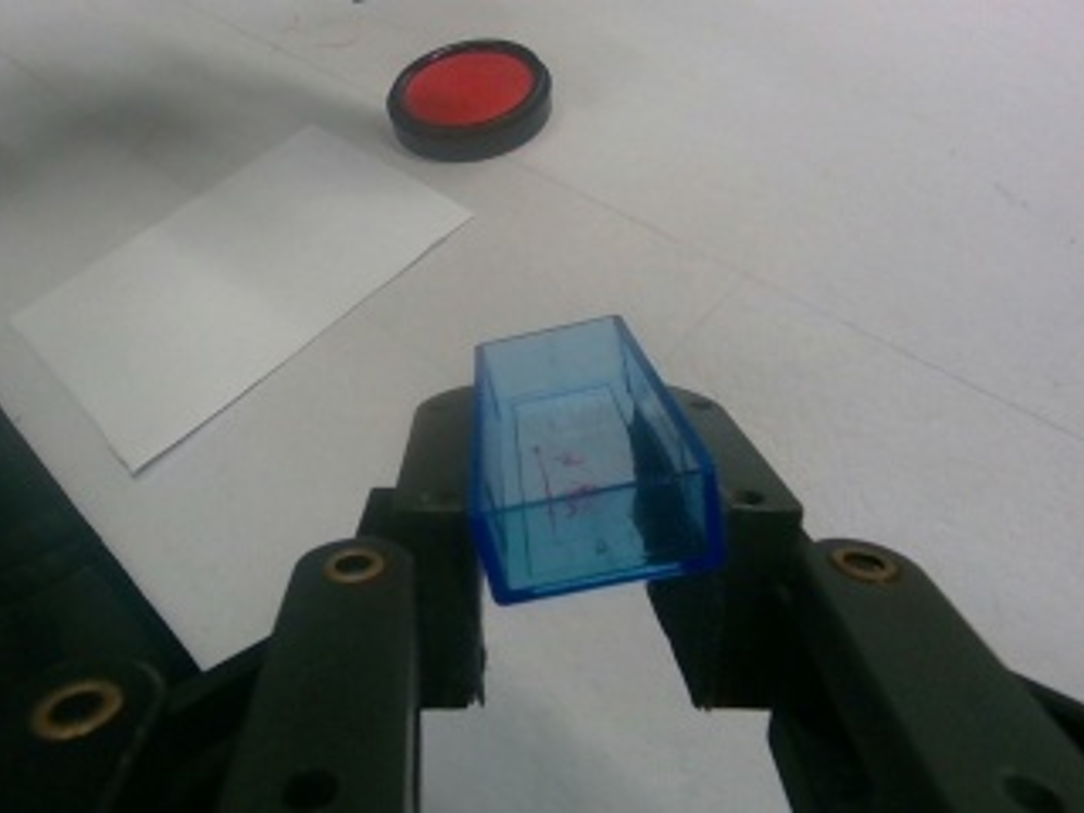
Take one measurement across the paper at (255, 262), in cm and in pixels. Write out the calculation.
Physical size ≈ 14.6 cm
Endpoints: (75, 394), (387, 167)
Size in the image = √((387 − 75)² + (394 − 167)²) = 386 px
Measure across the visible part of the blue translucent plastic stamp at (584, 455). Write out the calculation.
Physical size ≈ 2.5 cm
Endpoints: (471, 475), (698, 436)
Size in the image = √((698 − 471)² + (475 − 436)²) = 230 px
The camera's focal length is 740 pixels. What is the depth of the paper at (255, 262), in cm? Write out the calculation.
Depth = focal length × physical size / size in the image = 740 × 14.6 / 386 = 28.0 cm
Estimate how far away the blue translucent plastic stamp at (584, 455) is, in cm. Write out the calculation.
Depth = focal length × physical size / size in the image = 740 × 2.5 / 230 = 8.0 cm
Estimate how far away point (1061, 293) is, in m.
0.22
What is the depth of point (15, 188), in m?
0.33
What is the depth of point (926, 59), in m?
0.30
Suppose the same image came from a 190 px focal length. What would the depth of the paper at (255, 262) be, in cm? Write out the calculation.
Depth = focal length × physical size / size in the image = 190 × 14.6 / 386 = 7.2 cm
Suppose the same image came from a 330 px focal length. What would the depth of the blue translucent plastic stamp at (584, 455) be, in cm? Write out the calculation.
Depth = focal length × physical size / size in the image = 330 × 2.5 / 230 = 3.6 cm
